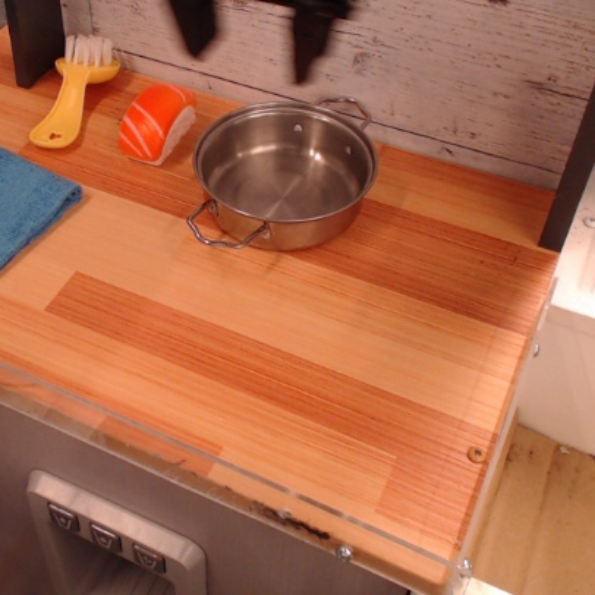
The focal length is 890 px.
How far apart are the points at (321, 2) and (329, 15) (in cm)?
1.5
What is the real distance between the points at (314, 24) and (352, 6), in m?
0.018
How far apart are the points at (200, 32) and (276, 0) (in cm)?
5.0
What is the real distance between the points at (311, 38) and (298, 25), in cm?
0.8
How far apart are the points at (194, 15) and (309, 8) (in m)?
0.066
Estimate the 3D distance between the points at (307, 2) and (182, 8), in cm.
6.6
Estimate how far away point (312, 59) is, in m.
0.405
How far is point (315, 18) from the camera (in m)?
0.384
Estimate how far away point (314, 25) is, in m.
0.388
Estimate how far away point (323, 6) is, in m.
0.380
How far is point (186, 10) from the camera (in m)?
0.417
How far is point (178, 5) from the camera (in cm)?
41.7
